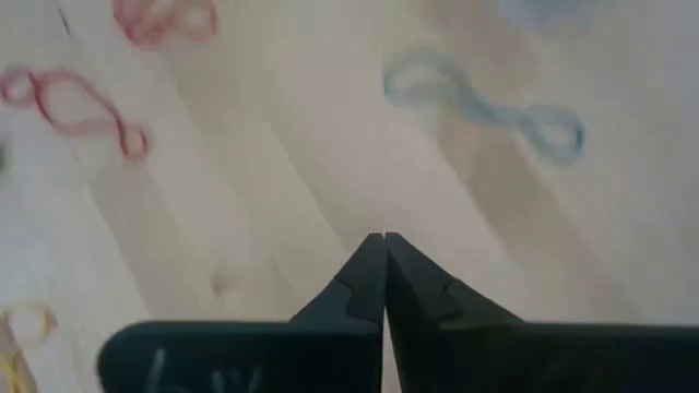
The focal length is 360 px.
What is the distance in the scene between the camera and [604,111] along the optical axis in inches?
9.68

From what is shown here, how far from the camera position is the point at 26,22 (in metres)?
0.285

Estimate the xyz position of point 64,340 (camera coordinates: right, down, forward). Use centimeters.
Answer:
(-20.0, 10.2, 25.0)

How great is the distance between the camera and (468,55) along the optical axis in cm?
25.8

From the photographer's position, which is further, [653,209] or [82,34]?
[82,34]

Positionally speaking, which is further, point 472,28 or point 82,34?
point 82,34

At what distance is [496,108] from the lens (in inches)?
9.89

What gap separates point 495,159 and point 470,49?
0.084 m

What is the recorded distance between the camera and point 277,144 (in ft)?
0.848

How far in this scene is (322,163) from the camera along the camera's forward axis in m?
0.254

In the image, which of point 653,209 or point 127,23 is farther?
point 127,23

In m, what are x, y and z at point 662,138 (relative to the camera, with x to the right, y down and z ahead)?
(0.217, -0.041, 0.241)

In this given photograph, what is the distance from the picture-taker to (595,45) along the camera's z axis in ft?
0.827

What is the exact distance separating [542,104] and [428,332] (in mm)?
241

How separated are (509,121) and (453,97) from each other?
0.042 meters

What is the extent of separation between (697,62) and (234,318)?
36.7 cm

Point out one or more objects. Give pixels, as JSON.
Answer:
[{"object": "light blue figure-eight rubber band", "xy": [480, 100]}]

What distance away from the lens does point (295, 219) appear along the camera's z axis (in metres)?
0.251
